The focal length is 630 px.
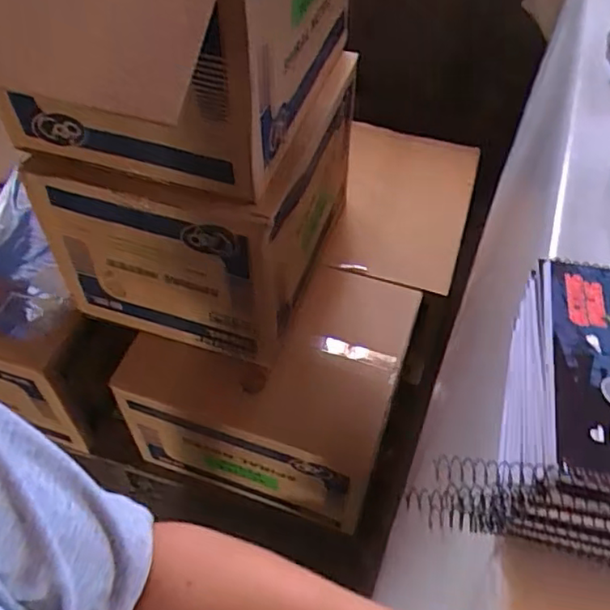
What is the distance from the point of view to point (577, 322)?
1.229ft

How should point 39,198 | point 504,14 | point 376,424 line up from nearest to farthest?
point 39,198 < point 376,424 < point 504,14

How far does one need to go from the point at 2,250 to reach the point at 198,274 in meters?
0.456

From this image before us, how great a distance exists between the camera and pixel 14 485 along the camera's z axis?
0.900ft

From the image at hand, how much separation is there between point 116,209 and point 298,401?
372mm

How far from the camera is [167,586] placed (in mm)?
323

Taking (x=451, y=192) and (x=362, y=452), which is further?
(x=451, y=192)

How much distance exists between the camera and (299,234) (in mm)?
850

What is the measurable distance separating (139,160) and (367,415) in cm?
46.5

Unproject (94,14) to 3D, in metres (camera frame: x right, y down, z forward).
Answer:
(-0.178, -0.245, 0.531)

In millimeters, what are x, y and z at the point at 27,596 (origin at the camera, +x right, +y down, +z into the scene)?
(-124, 130, 281)

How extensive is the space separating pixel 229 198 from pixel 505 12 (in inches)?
36.00

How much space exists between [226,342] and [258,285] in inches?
5.93

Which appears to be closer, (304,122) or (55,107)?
(55,107)

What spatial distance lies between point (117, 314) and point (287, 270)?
30.9cm

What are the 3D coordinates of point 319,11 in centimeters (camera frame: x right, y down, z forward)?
(1.7, -36.2, 77.6)

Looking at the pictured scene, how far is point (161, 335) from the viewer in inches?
37.67

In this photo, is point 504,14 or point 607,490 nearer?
point 607,490

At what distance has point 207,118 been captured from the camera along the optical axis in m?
0.671

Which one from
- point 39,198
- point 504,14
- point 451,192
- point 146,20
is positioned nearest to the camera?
point 146,20

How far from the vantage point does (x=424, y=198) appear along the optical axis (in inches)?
46.98

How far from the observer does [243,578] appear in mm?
314

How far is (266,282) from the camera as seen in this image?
0.802 metres
